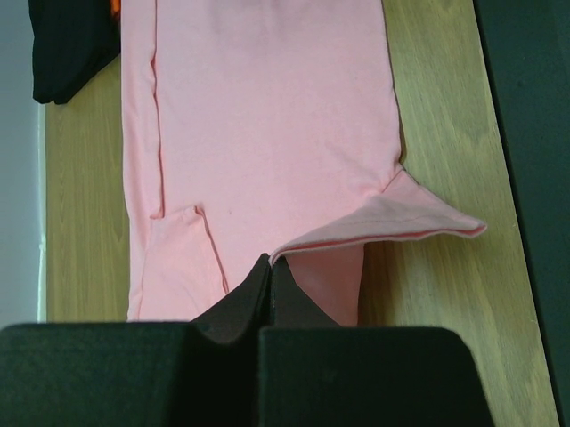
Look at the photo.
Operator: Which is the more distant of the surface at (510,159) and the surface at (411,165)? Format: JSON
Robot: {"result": "surface at (411,165)"}
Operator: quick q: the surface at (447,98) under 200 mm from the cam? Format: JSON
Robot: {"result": false}
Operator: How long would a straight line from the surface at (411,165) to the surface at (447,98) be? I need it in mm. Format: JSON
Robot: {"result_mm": 55}
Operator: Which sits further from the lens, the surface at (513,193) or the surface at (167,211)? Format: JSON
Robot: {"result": "surface at (167,211)"}
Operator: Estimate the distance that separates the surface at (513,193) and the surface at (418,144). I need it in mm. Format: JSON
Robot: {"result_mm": 74}
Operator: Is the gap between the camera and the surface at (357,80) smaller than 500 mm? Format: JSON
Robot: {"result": true}
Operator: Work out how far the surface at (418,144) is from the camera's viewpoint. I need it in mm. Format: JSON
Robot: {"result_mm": 267}
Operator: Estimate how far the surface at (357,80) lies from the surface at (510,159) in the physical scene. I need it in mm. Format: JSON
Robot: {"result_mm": 137}
